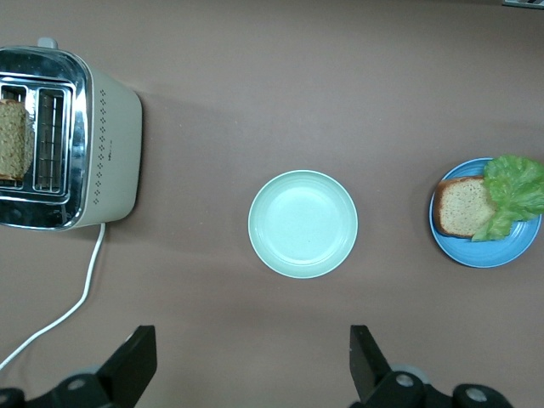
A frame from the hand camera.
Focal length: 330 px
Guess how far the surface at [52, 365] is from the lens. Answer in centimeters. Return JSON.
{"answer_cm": 66.0}
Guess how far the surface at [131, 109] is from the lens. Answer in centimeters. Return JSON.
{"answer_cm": 56.4}
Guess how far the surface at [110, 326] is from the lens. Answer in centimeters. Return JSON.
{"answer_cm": 65.1}
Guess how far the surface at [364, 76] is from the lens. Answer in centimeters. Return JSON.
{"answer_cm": 60.5}
